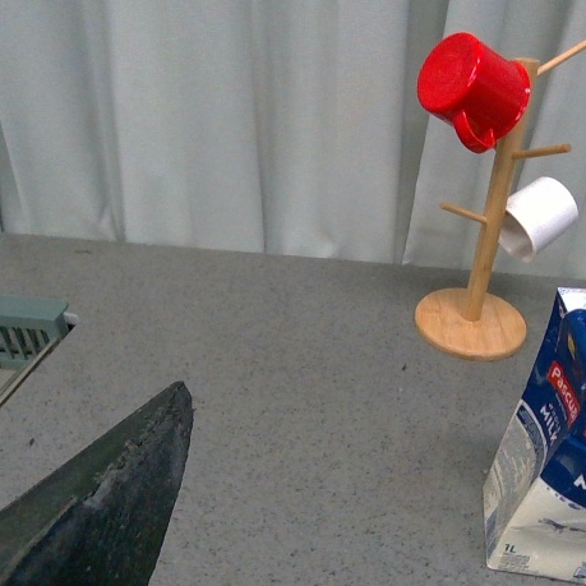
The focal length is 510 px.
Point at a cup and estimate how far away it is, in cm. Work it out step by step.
Position in the image: (474, 90)
Endpoints: (433, 49), (514, 125)
Apparent span = sqrt((514 - 433)^2 + (125 - 49)^2) = 111 px
Actual span: about 9.2 cm
Distance = focal length * actual span / apparent span = 510 * 9.2 / 111 = 42.3 cm
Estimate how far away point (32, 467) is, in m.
0.409
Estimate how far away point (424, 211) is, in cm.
66.7
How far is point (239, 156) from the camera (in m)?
0.650
